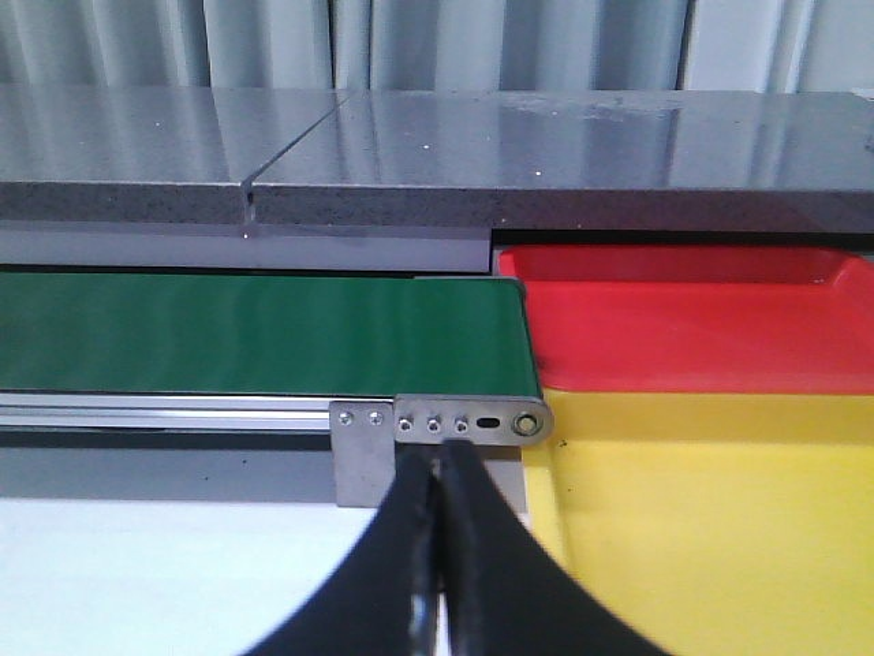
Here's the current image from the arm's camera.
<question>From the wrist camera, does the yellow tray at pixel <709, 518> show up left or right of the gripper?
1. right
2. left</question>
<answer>1</answer>
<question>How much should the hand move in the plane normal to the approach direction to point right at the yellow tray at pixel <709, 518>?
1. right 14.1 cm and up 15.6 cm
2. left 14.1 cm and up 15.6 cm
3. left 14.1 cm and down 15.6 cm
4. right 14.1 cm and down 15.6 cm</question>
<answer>4</answer>
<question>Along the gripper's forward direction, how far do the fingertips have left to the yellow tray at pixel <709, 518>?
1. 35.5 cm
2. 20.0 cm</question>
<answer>2</answer>
